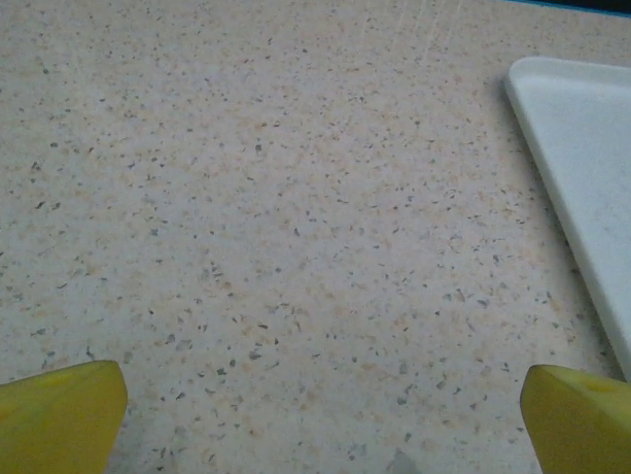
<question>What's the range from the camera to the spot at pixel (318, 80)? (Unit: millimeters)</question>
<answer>The range from the camera to the spot at pixel (318, 80) is 250mm.</answer>
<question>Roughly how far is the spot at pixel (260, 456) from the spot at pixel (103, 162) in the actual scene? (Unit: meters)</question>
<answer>The direct distance between the spot at pixel (260, 456) and the spot at pixel (103, 162) works out to 0.15m.</answer>
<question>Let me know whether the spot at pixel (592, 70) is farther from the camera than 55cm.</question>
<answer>No.</answer>
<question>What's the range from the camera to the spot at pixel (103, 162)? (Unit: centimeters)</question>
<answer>Along the camera's viewing axis, the spot at pixel (103, 162) is 19cm out.</answer>
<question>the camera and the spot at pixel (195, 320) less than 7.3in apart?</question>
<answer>Yes.</answer>
